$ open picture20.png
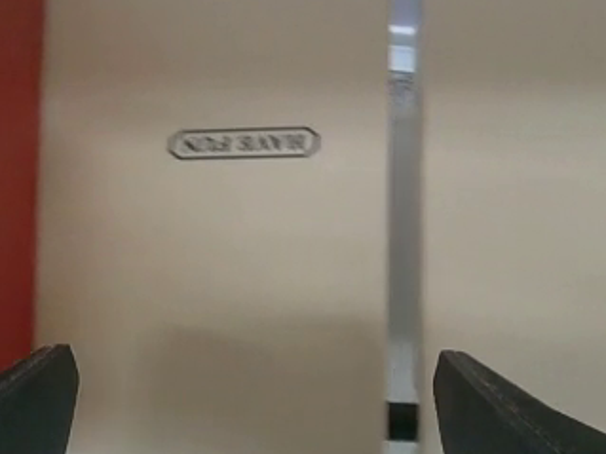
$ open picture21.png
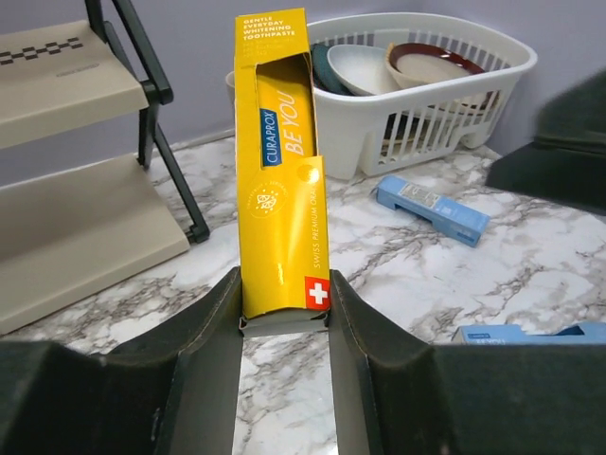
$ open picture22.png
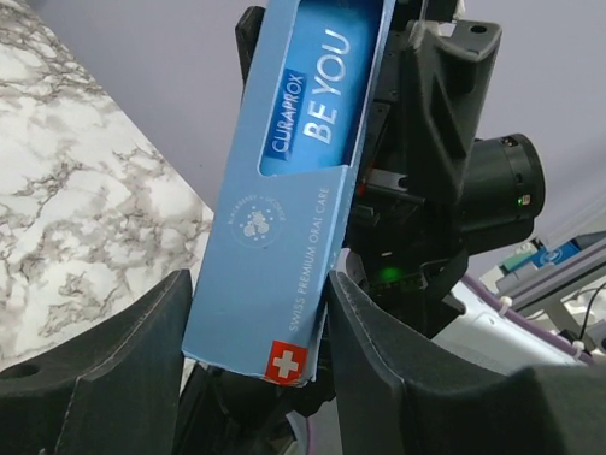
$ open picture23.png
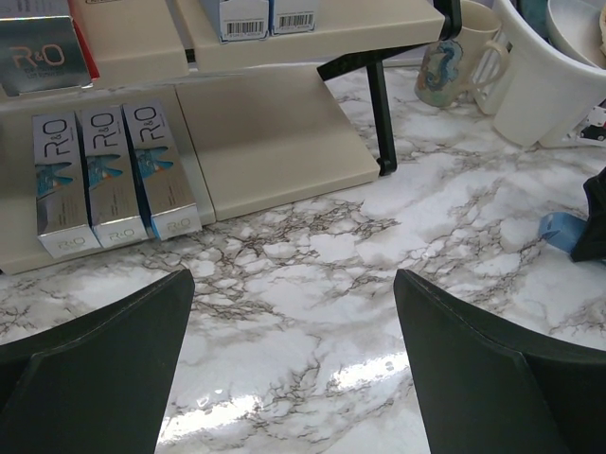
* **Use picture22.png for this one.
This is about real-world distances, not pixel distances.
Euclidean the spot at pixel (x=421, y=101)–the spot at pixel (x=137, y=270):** 13.8 inches
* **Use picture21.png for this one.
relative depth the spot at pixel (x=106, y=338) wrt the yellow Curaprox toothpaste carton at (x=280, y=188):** 11.1 inches
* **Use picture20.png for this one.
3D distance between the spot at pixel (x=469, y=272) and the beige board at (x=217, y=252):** 2.5 inches
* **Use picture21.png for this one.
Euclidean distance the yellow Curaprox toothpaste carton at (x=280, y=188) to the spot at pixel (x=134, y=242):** 16.1 inches
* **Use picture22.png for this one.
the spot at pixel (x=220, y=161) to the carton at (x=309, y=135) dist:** 21.1 inches
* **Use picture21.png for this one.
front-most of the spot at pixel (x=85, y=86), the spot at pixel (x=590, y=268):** The spot at pixel (x=85, y=86)
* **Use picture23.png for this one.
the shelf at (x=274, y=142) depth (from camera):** 20.3 inches
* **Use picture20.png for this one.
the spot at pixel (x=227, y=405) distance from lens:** 6.8 inches
